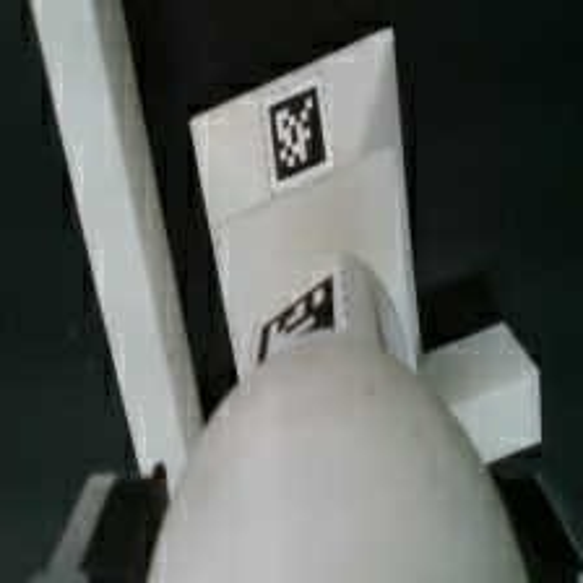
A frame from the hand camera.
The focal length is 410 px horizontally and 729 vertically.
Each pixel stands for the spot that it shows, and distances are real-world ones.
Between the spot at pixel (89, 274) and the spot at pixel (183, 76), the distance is 2.7 inches.
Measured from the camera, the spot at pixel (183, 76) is 7.0 inches away.
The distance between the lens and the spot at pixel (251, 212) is 6.7 inches.
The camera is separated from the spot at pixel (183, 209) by 7.4 inches.
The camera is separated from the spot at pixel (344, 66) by 6.7 inches.
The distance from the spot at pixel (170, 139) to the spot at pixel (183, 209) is 0.7 inches.
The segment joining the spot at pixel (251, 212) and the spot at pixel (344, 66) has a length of 2.0 inches.
